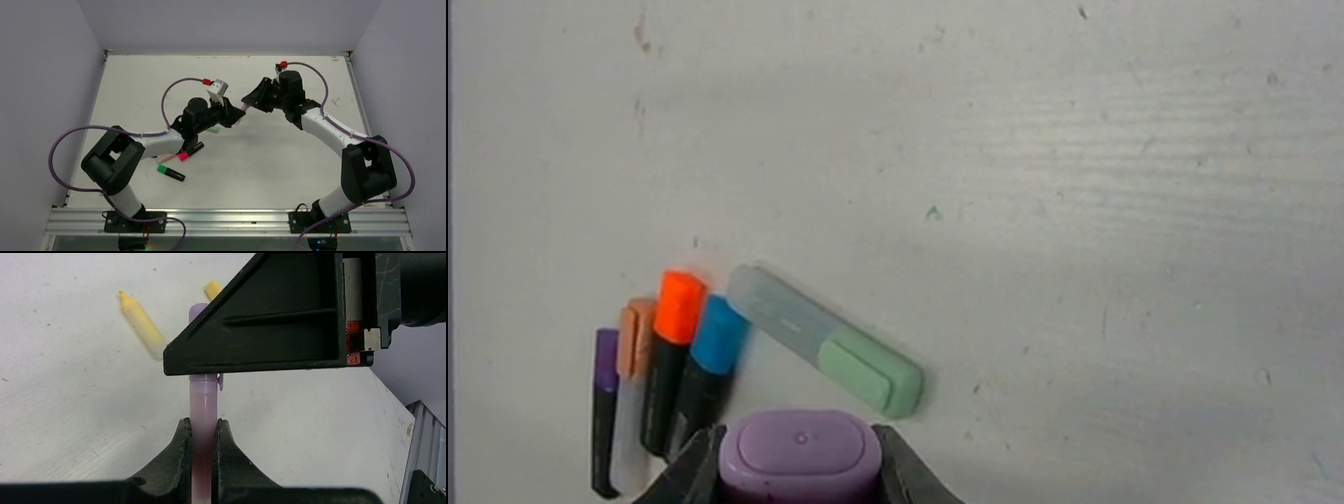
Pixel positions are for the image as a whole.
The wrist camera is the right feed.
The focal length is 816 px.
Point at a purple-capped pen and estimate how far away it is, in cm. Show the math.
Location: (606, 410)
Edges: (604, 329), (604, 498)
Apparent size = 498 - 329 = 169 px
True size ≈ 10.5 cm
Depth = focal length · true size / apparent size = 816 · 10.5 / 169 = 50.7 cm
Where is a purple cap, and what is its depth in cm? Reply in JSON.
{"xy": [799, 443], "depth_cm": 11.7}
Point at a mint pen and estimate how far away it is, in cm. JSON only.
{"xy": [826, 343], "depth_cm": 33.9}
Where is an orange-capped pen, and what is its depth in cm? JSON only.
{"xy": [675, 349], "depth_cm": 42.6}
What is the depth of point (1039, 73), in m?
0.278
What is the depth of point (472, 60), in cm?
63.7
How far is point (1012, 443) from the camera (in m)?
0.294
